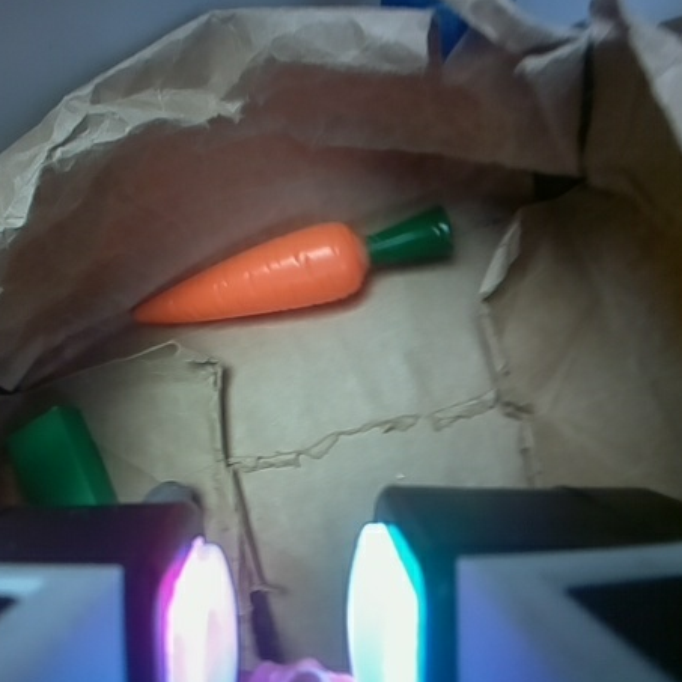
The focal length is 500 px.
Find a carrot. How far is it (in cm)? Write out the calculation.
Position in the image: (294, 271)
Endpoints: (151, 298), (452, 238)
Size in pixels = sqrt((452 - 151)^2 + (298 - 238)^2) = 307 px
Actual size: about 12.3 cm
Distance from the camera = focal length * actual size / size in pixels = 500 * 12.3 / 307 = 20.0 cm
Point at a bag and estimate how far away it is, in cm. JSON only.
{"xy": [85, 140], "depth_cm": 14.0}
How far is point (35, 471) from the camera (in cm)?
20.2
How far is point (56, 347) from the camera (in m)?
0.212
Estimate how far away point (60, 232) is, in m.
0.161
